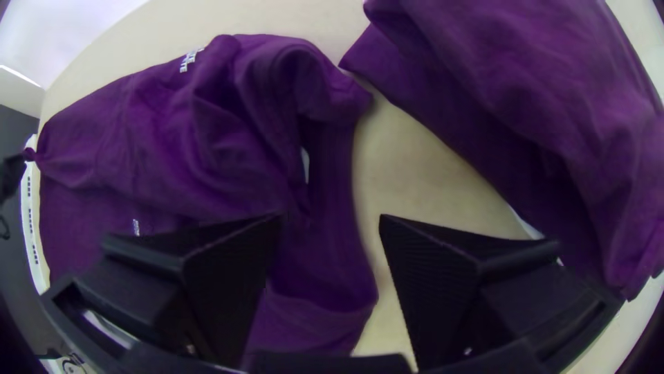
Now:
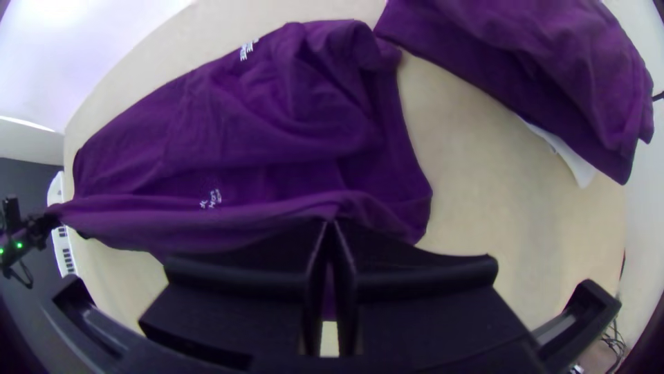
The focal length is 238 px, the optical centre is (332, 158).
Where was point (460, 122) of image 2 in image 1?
[431, 210]
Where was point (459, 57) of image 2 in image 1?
[453, 123]
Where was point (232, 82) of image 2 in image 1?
[163, 100]
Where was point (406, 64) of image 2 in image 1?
[377, 113]
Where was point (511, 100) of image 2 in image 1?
[510, 194]
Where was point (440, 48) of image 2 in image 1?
[429, 104]
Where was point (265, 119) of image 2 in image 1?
[178, 160]
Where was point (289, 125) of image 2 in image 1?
[200, 176]
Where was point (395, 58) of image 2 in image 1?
[358, 106]
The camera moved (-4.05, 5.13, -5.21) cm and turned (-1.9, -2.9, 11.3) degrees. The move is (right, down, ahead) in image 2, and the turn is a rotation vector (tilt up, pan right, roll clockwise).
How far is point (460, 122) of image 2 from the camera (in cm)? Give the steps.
In image 1: (431, 210)
Lens distortion: too large to triangulate
Estimated depth ≈ 20.5 cm
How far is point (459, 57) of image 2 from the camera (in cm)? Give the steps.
In image 1: (453, 123)
Lens distortion: too large to triangulate
Estimated depth ≈ 18.2 cm
